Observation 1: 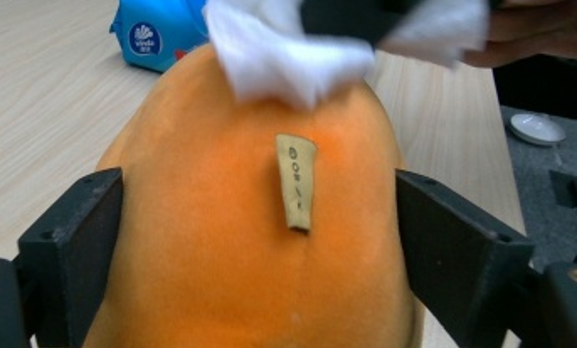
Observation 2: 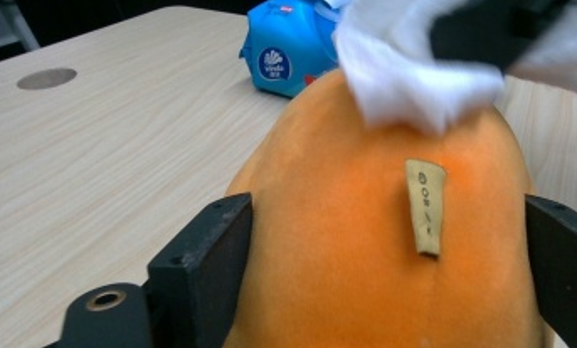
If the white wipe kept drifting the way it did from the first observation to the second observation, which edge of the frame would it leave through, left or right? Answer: right
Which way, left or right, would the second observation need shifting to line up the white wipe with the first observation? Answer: left
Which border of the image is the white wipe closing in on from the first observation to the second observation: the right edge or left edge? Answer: right edge
